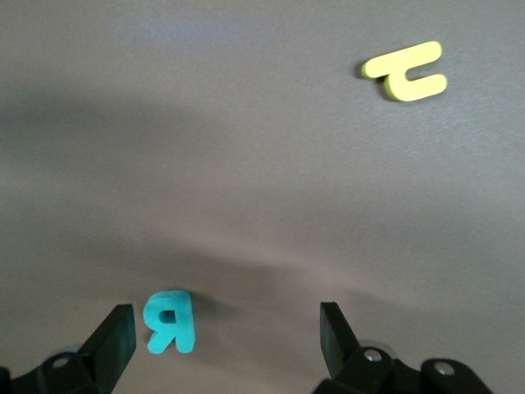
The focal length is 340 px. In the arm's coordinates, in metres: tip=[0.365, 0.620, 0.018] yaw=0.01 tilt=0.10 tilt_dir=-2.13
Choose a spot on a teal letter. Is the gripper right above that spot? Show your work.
Teal letter: at (168, 309)
Spot straight below the gripper: (231, 289)
Error right in the image ~ -0.033 m
Error up in the image ~ -0.008 m
Image right, in the arm's axes = (cos(yaw), sin(yaw)) = (cos(0.01), sin(0.01)) = (1.000, 0.010)
Image up, in the arm's axes = (-sin(yaw), cos(yaw)) = (-0.010, 1.000)
Move = error right * image right + error up * image up = -0.033 * (1.000, 0.010) + (-0.008) * (-0.010, 1.000) = (-0.033, -0.008) m
Goal = tip + move = (0.365, 0.620) + (-0.033, -0.008) = (0.332, 0.612) m
Length of the move = sqrt((-0.033)**2 + (-0.008)**2) = 0.034 m
Lined up (within 0.02 m)? 0.034 >= 0.02, so no
